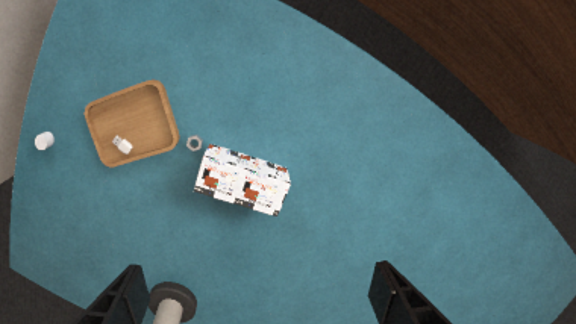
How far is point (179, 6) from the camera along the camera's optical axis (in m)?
0.36

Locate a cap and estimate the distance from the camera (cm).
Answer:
(44, 141), 37.3 cm

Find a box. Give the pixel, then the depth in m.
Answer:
[243,180], 0.382 m

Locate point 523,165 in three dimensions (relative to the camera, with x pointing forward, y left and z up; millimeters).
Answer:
(1316, -1193, 26)

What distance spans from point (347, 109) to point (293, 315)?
1.233 ft

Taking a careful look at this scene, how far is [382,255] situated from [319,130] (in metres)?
0.24

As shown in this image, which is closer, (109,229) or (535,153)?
(109,229)

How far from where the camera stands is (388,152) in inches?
17.67

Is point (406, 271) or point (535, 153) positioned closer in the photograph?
point (406, 271)

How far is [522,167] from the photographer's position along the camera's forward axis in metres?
1.32

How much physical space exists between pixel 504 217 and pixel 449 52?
67.5 centimetres

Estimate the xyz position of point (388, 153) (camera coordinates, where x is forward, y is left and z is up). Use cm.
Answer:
(45.0, -14.6, 1.4)

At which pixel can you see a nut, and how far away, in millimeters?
[191, 146], 415 millimeters

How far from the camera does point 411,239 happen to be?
0.50 m

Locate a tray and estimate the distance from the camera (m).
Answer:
(132, 123), 0.400 m

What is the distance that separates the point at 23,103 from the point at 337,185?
0.81 meters

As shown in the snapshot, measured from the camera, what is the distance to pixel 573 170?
1.36 metres

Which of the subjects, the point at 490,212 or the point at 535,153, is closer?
the point at 490,212

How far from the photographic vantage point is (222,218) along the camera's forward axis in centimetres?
46.1

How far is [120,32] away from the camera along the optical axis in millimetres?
361

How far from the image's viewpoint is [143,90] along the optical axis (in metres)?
0.39
